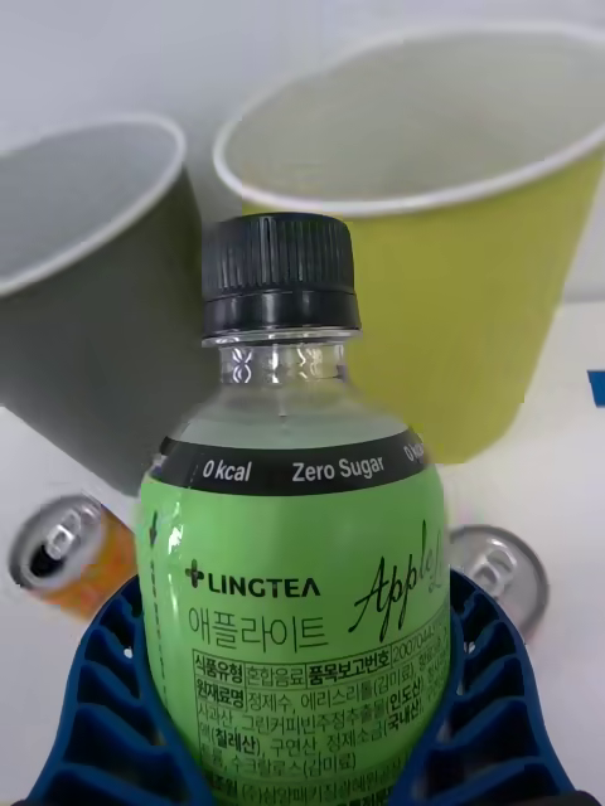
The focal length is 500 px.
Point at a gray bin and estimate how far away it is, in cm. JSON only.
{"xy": [87, 328], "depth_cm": 26.8}
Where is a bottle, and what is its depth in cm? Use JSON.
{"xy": [296, 554], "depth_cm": 7.6}
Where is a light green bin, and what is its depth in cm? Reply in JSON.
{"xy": [503, 289], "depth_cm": 23.6}
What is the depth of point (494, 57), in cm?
29.4
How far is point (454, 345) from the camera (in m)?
0.27
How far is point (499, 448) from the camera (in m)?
0.37
